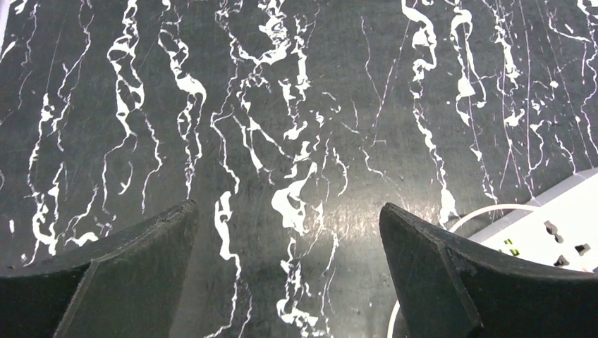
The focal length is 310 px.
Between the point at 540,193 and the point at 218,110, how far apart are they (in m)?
0.28

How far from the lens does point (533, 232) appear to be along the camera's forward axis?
0.21 meters

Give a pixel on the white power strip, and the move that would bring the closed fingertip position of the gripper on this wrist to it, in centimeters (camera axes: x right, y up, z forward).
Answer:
[558, 228], offset (18.5, -2.1, 5.8)

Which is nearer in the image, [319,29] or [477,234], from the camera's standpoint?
[477,234]

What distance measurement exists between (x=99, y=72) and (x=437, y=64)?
30.8 centimetres

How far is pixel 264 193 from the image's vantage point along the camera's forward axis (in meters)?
0.24

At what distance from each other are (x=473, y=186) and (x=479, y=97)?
8.2 cm

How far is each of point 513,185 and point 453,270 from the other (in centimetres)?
21.2

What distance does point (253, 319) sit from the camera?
0.727 feet

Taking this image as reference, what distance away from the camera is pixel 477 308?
0.07 meters

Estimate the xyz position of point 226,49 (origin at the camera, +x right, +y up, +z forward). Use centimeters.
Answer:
(-6.1, 11.3, 28.0)

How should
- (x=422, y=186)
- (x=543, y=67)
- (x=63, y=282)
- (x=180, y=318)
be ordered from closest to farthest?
(x=63, y=282)
(x=180, y=318)
(x=422, y=186)
(x=543, y=67)

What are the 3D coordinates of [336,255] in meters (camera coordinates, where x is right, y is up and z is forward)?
(0.033, -0.064, 0.233)

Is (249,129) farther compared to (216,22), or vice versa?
(216,22)

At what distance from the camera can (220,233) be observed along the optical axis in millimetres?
237

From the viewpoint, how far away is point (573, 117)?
26.1 cm

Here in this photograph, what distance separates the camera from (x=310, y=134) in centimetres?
25.8

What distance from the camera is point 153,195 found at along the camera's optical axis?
24.5 cm
